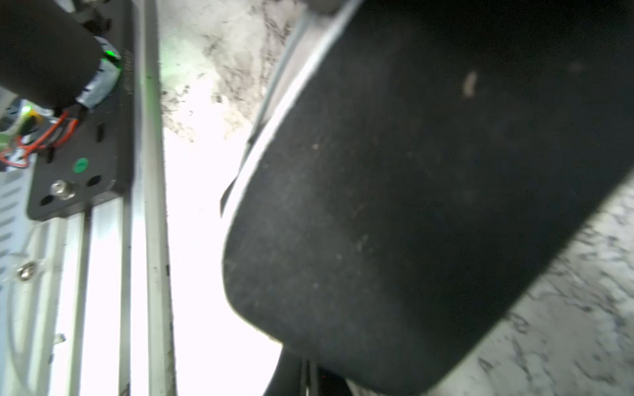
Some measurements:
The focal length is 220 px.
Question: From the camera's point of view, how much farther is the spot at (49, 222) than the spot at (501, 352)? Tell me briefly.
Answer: Looks like 62 millimetres.

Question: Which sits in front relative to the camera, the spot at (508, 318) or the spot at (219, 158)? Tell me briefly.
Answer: It's the spot at (508, 318).

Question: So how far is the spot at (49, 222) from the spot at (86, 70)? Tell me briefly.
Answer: Close to 107 millimetres.

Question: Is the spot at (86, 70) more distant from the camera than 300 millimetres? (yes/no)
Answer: no

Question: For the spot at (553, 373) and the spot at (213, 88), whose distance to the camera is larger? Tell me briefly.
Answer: It's the spot at (213, 88).

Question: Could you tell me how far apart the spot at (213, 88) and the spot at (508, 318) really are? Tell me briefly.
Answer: That's roughly 214 millimetres.

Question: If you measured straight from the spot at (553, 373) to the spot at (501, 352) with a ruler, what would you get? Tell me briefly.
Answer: Somewhere around 18 millimetres.

